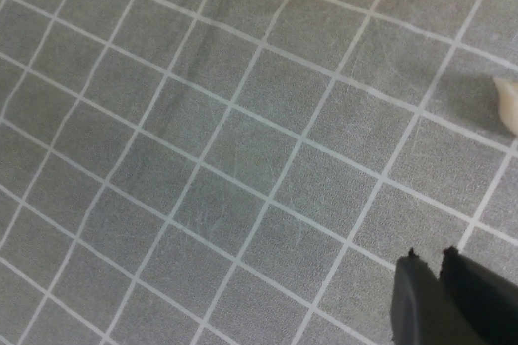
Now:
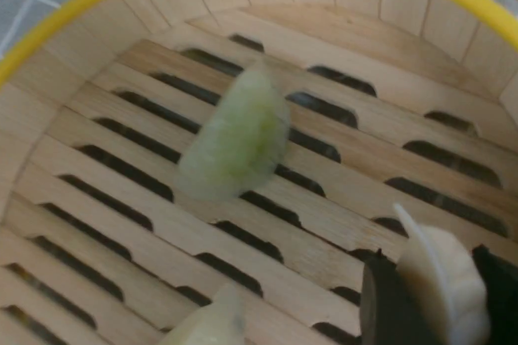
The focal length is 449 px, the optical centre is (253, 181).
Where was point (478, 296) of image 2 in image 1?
on the gripper
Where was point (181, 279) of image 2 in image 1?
out of view
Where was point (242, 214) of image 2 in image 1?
out of view
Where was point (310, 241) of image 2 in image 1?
out of view
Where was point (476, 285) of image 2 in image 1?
on the gripper
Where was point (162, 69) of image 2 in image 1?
out of view
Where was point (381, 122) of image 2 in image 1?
out of view
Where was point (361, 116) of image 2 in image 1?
out of view
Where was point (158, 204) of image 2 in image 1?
out of view
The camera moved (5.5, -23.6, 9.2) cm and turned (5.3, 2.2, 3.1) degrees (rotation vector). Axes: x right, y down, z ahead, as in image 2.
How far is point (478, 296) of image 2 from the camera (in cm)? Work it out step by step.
Same point in image 1: it moves with the camera, so can't triangulate
Depth by eye: about 8.9 cm
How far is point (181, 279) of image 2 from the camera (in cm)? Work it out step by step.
Same point in image 1: out of view, so can't triangulate
Depth by eye: about 17.4 cm
